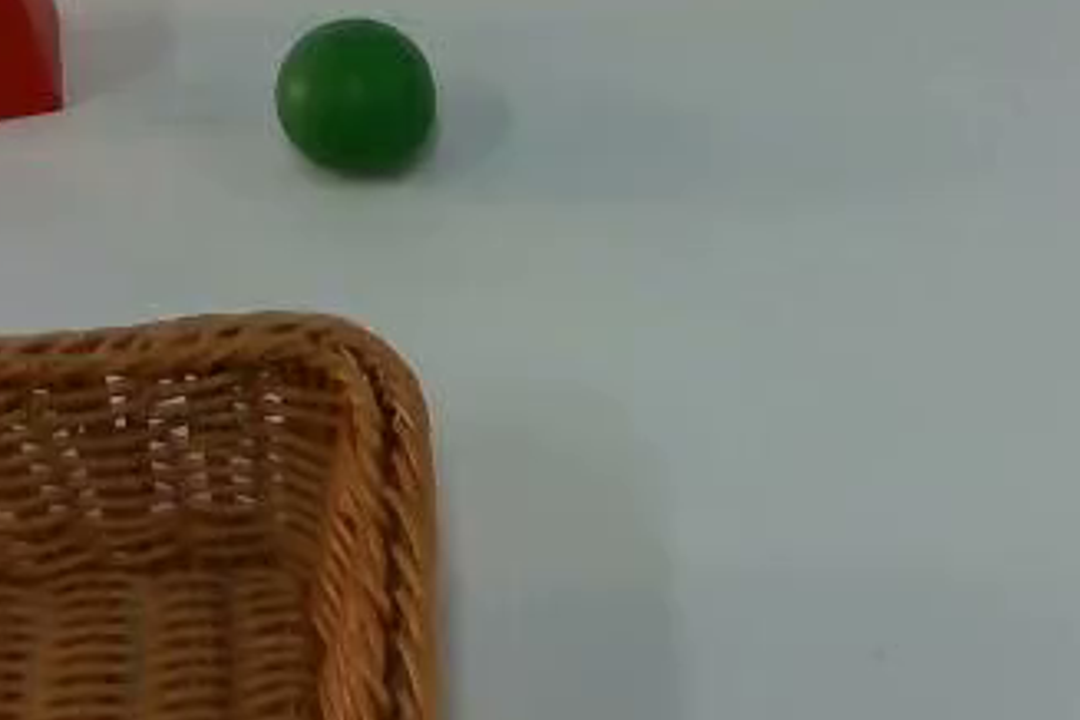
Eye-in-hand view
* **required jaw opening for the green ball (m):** 0.045
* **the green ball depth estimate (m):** 0.551
